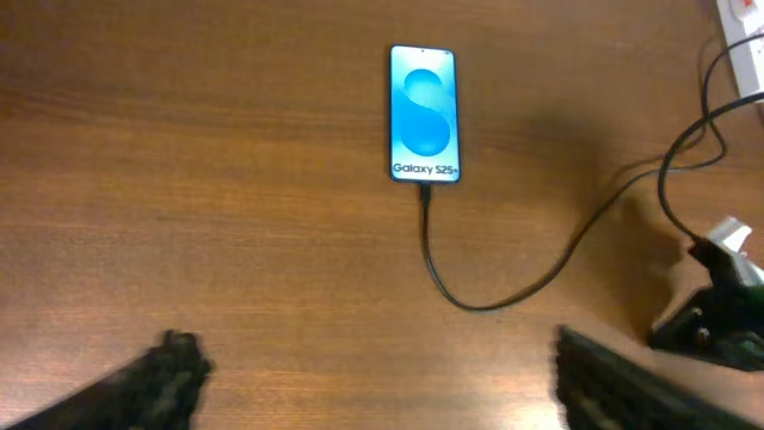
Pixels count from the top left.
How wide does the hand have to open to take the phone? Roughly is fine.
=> Probably around 73 mm.
